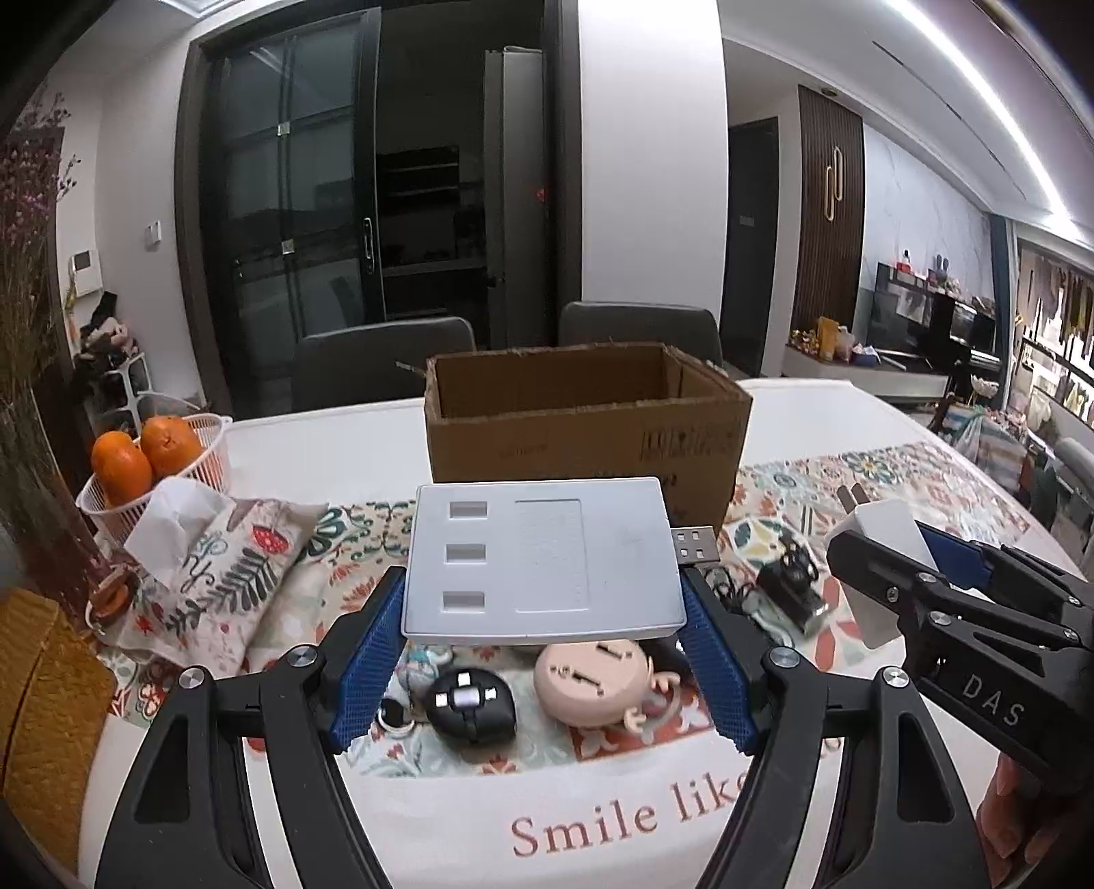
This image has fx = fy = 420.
[request] Output the position of the hub relative to the camera: x, y, z in inches, axes x right, y down, z forward.
[reply] (0.0, 1.0, 4.2)
[request] With axes x right, y down, z forward, give the vector in inches that goes from the camera to the dark plug.
[reply] (-1.6, 5.4, 8.3)
[request] Camera-frame coordinates of the round charger (x right, y down, z forward), in inches?
[reply] (1.1, 4.8, 8.5)
[request] Report x, y, z in inches for the tissue pouch, relative to the camera, with axes x right, y down, z forward.
[reply] (-9.7, 3.1, 9.9)
